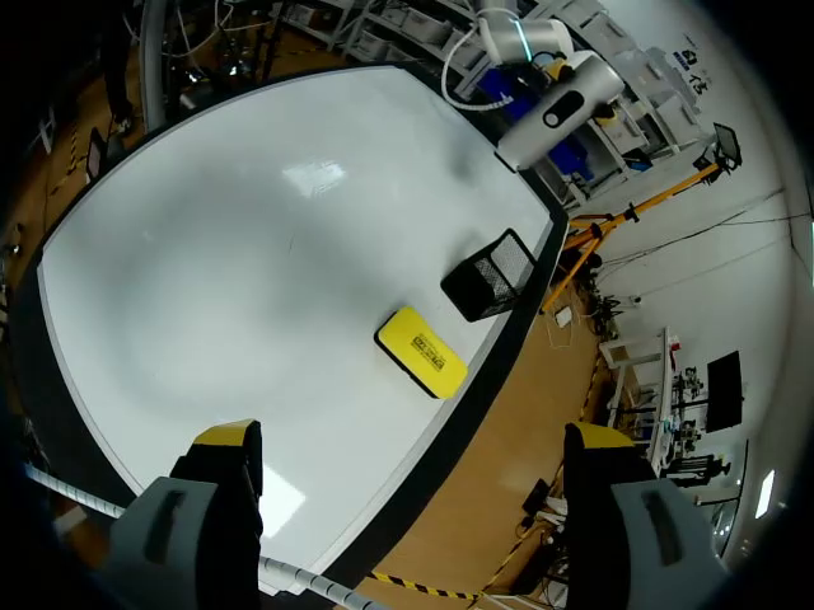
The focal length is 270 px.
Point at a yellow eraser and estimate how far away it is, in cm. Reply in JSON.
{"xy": [408, 339], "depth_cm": 28.4}
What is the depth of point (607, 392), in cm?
200.8
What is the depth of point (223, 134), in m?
0.251
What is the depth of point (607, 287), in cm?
222.5
